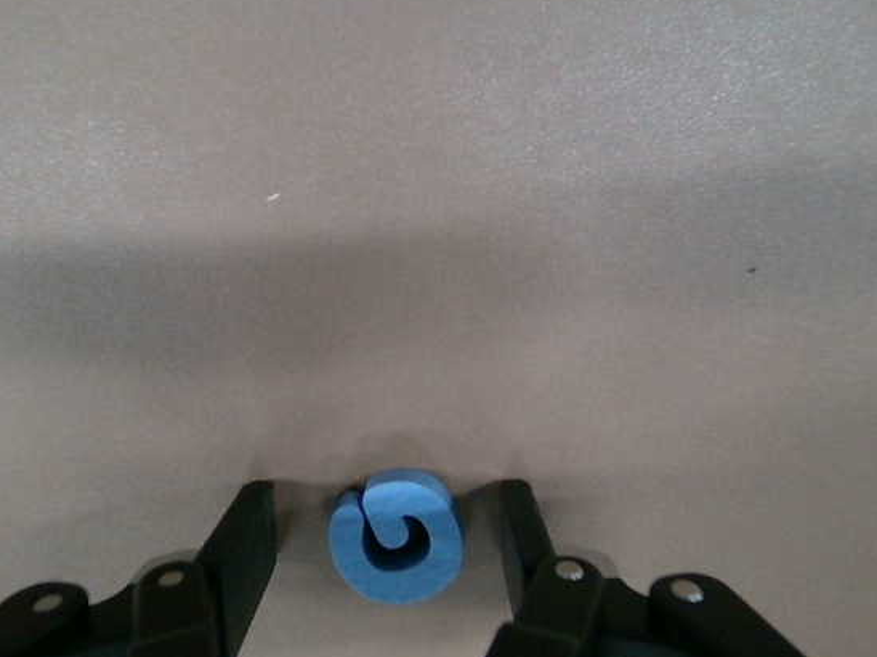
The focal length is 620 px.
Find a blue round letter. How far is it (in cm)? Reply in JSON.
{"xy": [398, 539], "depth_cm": 14.5}
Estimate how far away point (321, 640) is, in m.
0.158
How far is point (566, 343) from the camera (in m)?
0.146
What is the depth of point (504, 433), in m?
0.149
